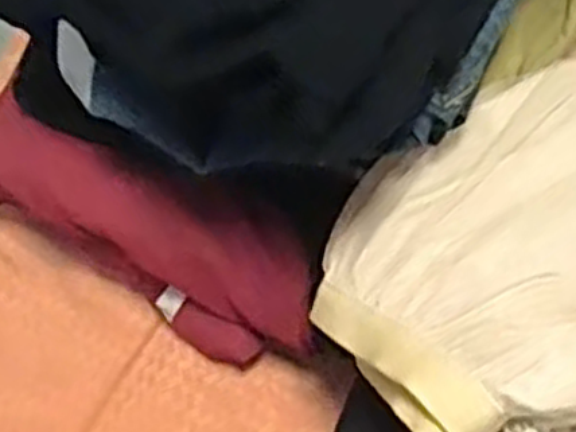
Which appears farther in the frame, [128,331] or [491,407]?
[128,331]

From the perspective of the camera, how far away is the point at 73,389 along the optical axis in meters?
0.750

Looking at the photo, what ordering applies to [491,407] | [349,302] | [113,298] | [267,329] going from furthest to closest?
[113,298] → [267,329] → [349,302] → [491,407]

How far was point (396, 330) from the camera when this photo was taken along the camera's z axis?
522mm

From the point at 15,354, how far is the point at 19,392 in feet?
0.095

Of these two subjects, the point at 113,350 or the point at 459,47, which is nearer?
the point at 459,47

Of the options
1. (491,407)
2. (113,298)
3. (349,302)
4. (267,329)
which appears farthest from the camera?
(113,298)

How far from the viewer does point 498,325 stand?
500 millimetres

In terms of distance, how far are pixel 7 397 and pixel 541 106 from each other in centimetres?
44.7

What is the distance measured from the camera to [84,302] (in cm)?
76.6

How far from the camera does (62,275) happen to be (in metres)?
0.776

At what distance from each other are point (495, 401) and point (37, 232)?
17.36 inches

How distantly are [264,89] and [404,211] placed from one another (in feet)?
0.460

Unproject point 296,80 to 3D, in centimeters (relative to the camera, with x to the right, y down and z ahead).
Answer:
(0.4, -6.2, 44.8)

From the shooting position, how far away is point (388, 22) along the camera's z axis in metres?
0.436

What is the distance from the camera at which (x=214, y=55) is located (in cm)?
45.7

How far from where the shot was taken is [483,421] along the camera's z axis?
0.485m

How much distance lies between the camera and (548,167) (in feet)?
1.857

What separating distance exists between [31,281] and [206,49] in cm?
38.4

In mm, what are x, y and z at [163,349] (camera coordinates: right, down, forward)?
(-94, 101, 752)

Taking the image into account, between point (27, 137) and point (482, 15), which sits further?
point (27, 137)

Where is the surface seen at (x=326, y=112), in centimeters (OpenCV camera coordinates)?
(1.8, -4.8, 45.5)

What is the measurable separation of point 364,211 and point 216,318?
6.71 inches
